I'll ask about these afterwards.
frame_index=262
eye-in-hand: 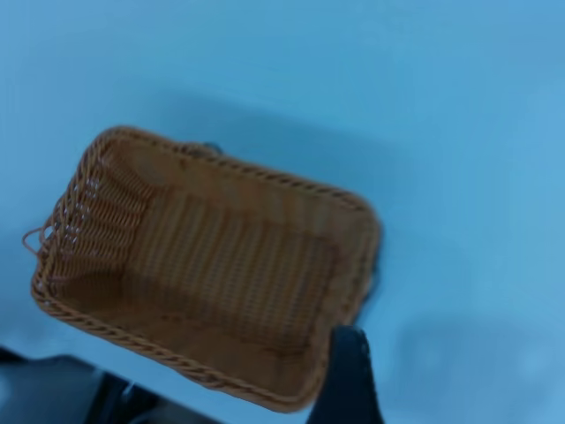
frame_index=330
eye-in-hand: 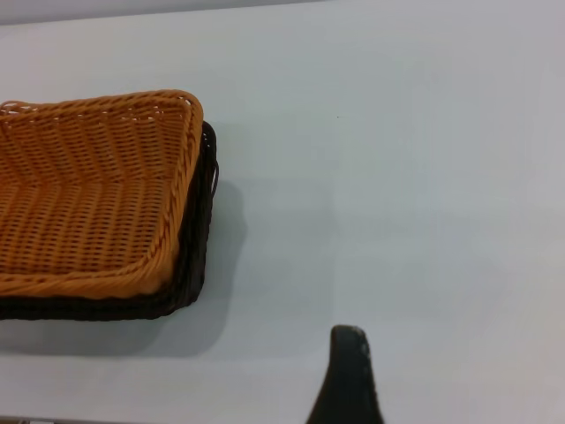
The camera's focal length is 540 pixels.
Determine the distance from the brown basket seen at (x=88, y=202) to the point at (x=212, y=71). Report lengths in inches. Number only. 9.0
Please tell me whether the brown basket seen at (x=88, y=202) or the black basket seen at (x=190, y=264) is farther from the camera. brown basket
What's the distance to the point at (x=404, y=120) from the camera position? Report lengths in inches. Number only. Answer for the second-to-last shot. 23.5
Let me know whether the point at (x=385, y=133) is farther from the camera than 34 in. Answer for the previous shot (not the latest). No
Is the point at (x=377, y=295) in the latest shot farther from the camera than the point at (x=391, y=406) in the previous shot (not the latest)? Yes
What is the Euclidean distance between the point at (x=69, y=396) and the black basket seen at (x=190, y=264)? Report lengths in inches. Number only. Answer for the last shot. 6.5
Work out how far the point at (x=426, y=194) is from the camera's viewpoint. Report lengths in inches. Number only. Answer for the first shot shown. 22.7
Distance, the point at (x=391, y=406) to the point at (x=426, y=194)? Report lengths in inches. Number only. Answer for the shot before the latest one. 20.0
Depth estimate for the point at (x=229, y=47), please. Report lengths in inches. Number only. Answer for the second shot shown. 27.1
